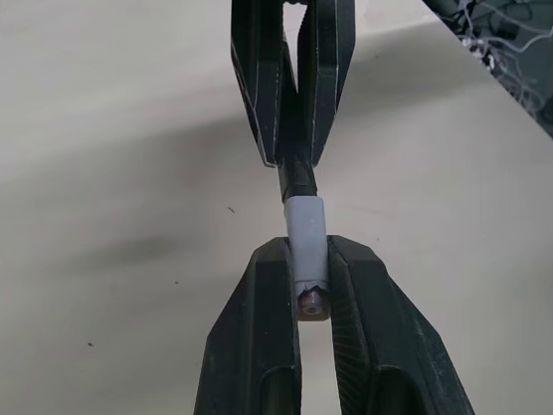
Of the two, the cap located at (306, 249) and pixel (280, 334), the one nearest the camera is pixel (280, 334).
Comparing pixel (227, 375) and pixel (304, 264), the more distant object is pixel (304, 264).
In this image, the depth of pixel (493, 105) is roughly 26.9 cm.
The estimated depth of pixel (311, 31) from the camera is 11.9 cm.
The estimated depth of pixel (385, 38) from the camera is 32.0 cm.
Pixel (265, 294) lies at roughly 7.2 cm from the camera.
